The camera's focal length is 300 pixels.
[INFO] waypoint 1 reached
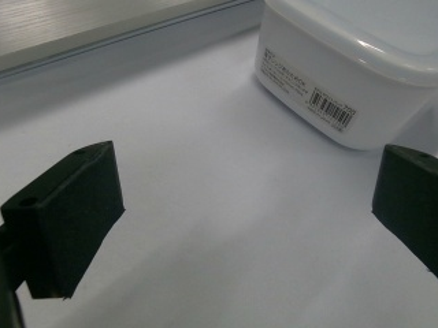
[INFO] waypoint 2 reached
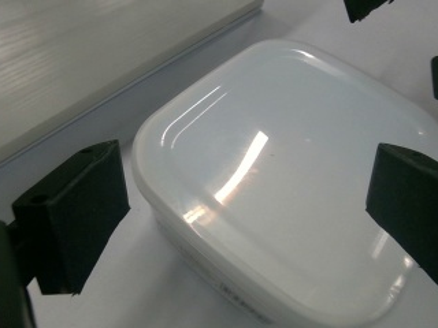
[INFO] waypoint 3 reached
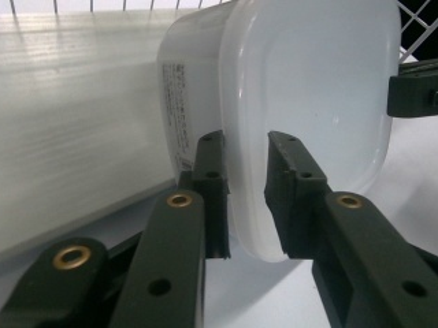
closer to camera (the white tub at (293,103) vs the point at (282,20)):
point at (282,20)
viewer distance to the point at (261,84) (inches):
4.4
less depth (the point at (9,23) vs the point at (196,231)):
point at (196,231)
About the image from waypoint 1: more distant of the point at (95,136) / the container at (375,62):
point at (95,136)
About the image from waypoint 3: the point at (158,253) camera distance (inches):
2.3
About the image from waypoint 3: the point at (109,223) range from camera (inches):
6.0
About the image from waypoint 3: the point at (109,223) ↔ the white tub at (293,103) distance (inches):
4.3
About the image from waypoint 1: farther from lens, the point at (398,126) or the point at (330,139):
point at (330,139)
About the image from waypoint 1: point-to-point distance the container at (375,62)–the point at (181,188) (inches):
4.3
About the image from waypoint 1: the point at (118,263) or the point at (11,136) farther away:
point at (11,136)
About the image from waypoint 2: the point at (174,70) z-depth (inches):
9.4
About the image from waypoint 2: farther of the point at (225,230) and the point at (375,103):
point at (375,103)
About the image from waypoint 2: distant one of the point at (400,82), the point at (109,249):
point at (400,82)
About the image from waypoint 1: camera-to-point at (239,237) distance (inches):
5.5
